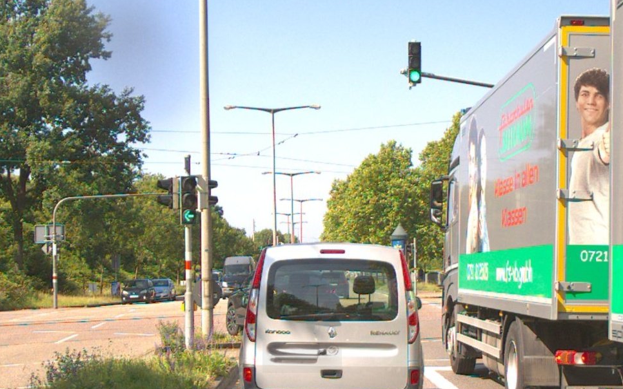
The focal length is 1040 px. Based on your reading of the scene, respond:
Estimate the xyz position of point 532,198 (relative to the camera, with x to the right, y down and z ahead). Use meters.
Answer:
(1.97, 0.03, 9.32)

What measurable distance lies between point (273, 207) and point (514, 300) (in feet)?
152

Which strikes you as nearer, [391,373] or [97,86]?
[391,373]

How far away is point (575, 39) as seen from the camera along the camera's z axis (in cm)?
934

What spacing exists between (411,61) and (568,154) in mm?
12560

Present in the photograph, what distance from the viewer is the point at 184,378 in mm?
11987

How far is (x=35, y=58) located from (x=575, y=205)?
6131cm

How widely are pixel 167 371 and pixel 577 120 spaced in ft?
19.6

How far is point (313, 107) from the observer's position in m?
58.0

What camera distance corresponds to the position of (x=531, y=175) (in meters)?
9.45

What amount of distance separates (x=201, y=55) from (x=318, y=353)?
43.0 ft

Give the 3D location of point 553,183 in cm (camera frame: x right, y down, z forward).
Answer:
(214, -10, 925)

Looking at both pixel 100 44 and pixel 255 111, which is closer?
pixel 255 111

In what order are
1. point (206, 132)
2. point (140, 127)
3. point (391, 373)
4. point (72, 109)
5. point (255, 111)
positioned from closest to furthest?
point (391, 373)
point (206, 132)
point (255, 111)
point (72, 109)
point (140, 127)

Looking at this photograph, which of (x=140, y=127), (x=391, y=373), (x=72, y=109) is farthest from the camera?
(x=140, y=127)

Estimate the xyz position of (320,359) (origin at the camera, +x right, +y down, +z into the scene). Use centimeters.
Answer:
(8, 140, 921)

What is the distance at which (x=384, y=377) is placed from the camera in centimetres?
916

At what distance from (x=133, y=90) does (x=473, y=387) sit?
60762 millimetres

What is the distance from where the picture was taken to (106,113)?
71.5 metres

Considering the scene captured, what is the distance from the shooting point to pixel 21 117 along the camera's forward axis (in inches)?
2728

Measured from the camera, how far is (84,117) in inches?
2975

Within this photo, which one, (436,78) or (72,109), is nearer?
(436,78)

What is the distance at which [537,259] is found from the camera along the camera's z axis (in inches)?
365
